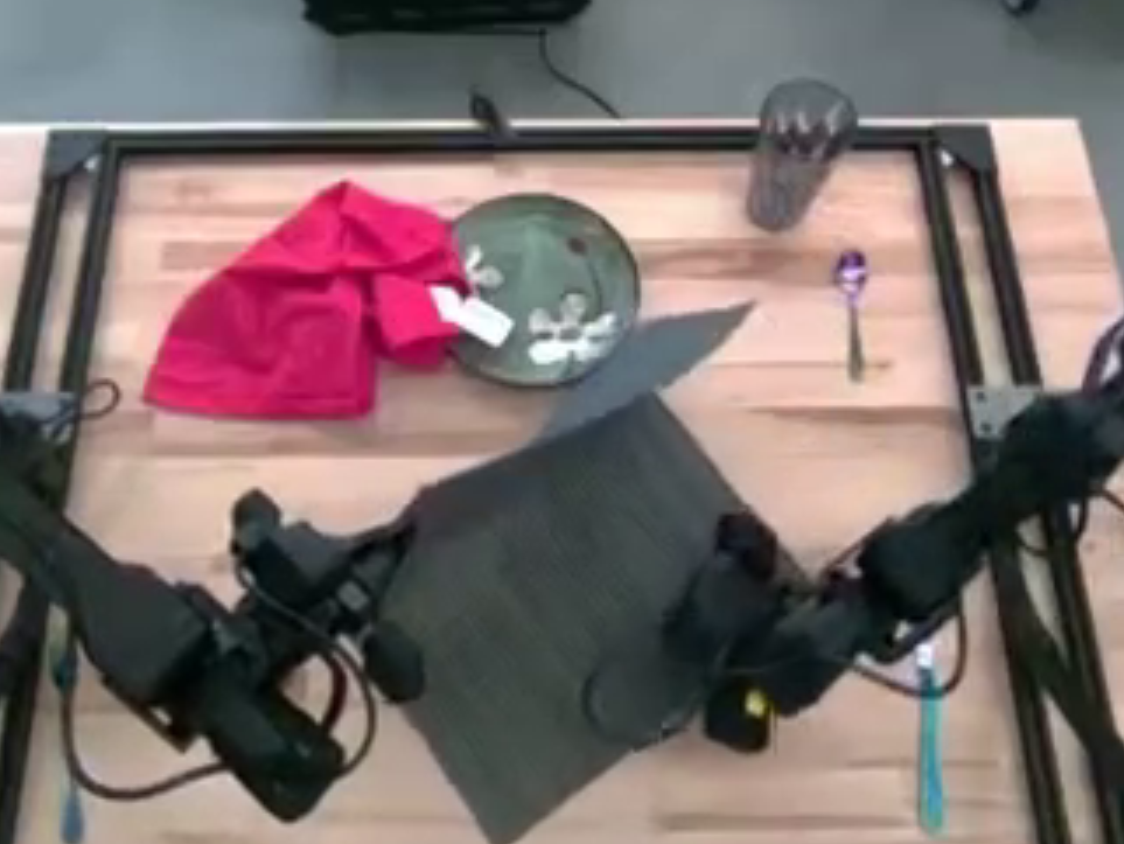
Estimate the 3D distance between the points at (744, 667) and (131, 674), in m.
0.483
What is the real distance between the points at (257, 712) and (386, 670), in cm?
8.9
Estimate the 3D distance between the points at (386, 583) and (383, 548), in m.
0.027
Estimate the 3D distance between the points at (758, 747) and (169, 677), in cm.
46.5
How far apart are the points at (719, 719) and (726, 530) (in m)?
0.156
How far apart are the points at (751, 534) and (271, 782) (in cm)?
45.6
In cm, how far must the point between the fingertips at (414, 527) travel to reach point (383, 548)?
3.6
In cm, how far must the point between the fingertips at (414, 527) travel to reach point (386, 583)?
4.7
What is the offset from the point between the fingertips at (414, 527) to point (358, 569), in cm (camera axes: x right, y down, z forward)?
-3.5, 1.8, -5.9
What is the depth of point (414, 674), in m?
0.747
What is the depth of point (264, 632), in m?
0.749
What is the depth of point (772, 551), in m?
0.958
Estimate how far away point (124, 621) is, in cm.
67.1
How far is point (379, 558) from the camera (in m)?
0.812
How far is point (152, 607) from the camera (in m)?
0.677
